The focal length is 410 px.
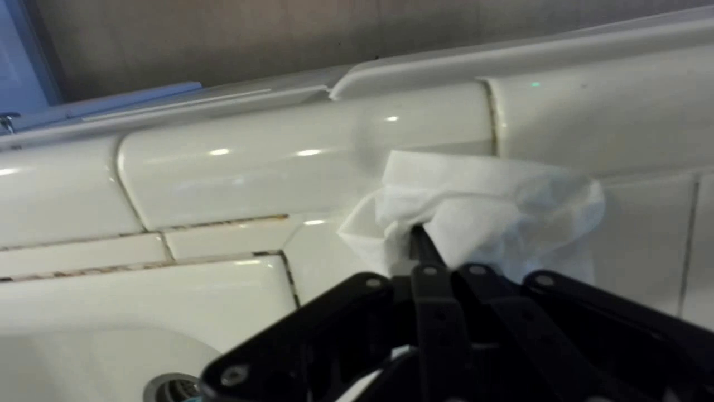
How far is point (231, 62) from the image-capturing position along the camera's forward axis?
3.500 feet

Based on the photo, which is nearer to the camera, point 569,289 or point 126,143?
point 569,289

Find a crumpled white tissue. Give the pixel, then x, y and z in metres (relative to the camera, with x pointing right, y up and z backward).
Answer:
(485,224), at (0.045, -0.007, -0.147)

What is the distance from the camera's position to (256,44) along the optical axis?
3.422ft

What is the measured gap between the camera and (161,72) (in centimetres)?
109.7

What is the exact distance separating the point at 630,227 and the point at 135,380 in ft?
1.889

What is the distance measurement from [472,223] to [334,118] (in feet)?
0.215

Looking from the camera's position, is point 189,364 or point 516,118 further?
point 189,364

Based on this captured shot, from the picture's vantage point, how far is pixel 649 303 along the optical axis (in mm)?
176

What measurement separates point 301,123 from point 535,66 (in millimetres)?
97

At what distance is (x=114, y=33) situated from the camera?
107.0 cm

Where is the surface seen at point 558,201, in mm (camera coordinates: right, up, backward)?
(76, 1, -156)

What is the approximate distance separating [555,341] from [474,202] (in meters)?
0.067

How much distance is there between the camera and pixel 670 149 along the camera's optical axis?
0.151 metres

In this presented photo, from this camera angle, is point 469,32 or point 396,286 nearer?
point 396,286

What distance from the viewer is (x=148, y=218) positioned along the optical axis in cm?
18.5

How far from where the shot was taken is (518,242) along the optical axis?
0.154 metres

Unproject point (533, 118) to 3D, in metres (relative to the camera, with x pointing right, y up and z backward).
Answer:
(0.063, 0.031, -0.149)
